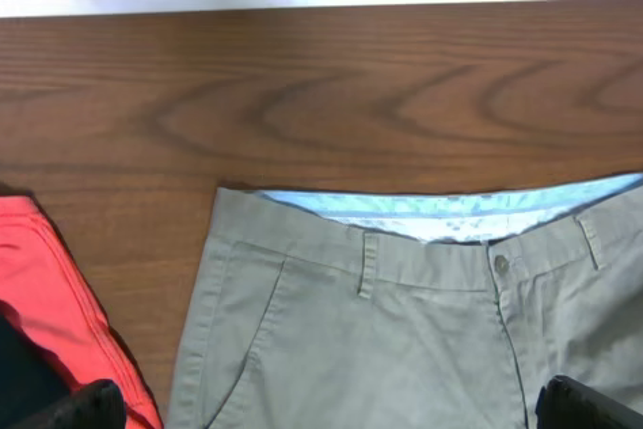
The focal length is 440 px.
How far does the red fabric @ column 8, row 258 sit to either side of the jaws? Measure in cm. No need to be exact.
I'd say 23 centimetres to the left.

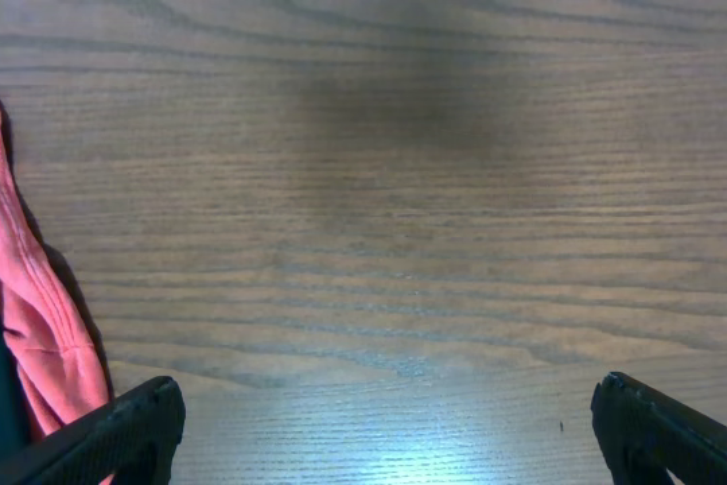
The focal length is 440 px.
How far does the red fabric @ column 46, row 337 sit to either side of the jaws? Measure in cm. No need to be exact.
I'd say 19 centimetres to the left.

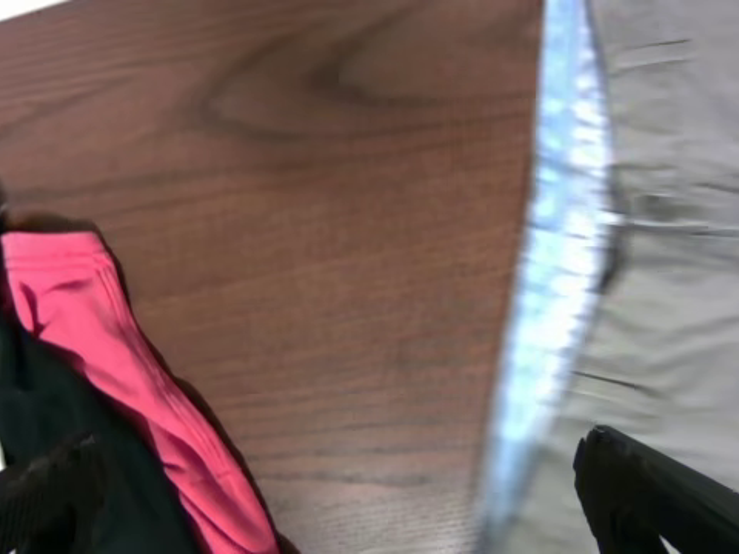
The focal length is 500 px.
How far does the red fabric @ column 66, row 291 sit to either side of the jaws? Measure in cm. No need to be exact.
I'd say 17 centimetres to the left.

